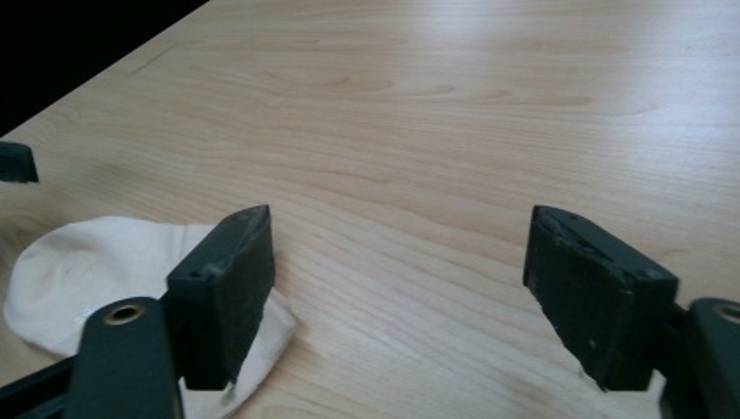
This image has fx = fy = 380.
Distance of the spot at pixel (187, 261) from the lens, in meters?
In this image, the depth of the spot at pixel (187, 261) is roughly 0.072 meters.
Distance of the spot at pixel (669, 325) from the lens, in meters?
In this image, the depth of the spot at pixel (669, 325) is roughly 0.065 meters.
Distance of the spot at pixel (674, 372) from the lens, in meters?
In this image, the depth of the spot at pixel (674, 372) is roughly 0.063 meters.
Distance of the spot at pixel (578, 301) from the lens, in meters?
In this image, the depth of the spot at pixel (578, 301) is roughly 0.078 meters.
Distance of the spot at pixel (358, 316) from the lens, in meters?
In this image, the depth of the spot at pixel (358, 316) is roughly 0.167 meters.
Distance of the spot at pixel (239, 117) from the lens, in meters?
In this image, the depth of the spot at pixel (239, 117) is roughly 0.311 meters.
